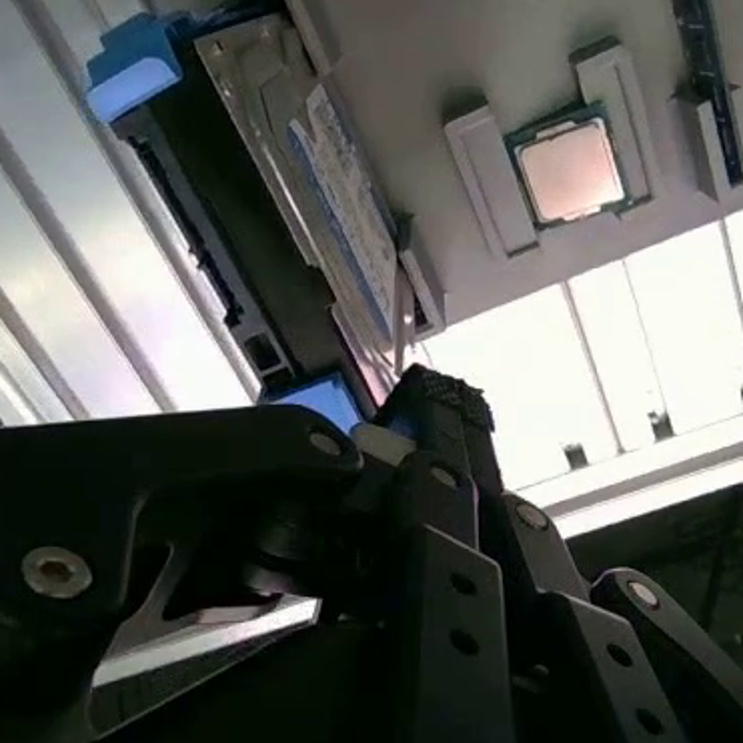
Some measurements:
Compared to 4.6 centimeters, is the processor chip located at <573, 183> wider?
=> nope
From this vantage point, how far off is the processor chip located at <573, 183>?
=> The processor chip located at <573, 183> sits about 283 millimeters away.
